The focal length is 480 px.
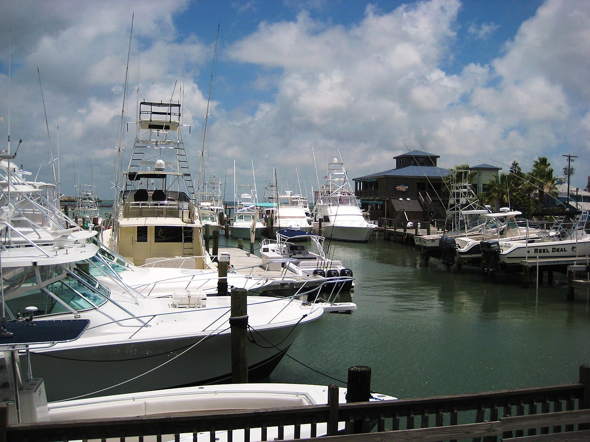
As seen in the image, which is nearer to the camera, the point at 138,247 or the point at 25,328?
the point at 25,328

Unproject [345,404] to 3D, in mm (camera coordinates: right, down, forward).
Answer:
(499, 1831, 4746)

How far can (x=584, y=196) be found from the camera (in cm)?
5800

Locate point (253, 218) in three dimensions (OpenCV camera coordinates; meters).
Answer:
(-4.65, -0.23, 53.09)

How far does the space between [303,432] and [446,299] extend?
17052 mm

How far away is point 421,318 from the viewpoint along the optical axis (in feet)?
57.4

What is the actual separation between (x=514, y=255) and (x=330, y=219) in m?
27.2

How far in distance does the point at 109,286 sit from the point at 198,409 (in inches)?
233

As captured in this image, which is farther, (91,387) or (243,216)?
(243,216)

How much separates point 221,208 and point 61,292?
64337 millimetres

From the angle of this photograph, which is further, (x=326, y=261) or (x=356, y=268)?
(x=356, y=268)

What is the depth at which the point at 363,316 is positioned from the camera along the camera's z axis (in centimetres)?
1748

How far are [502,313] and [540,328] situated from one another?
2365mm

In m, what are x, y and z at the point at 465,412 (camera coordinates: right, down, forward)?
(3.43, 3.85, 9.56)

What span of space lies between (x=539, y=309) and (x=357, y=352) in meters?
10.1

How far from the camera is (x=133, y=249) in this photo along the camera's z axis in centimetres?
1709

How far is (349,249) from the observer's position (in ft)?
138

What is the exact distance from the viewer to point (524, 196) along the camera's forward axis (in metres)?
46.5

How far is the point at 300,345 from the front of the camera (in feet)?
45.4

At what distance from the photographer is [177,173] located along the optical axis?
19.9 metres

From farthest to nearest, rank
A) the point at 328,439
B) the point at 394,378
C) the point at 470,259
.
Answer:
the point at 470,259 → the point at 394,378 → the point at 328,439

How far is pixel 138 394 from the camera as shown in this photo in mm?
6441

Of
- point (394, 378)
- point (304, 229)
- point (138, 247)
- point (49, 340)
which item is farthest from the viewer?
point (304, 229)
